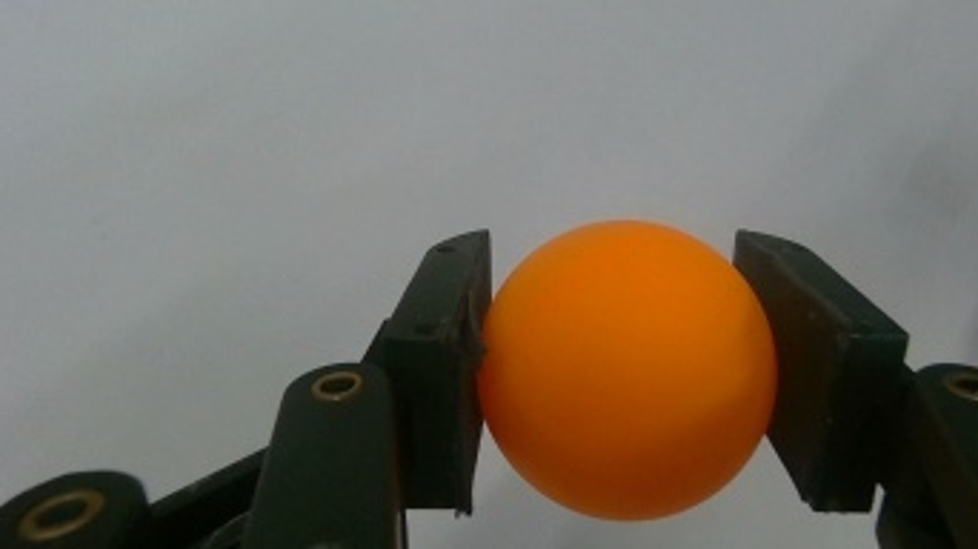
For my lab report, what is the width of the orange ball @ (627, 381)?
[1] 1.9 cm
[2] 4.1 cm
[2]

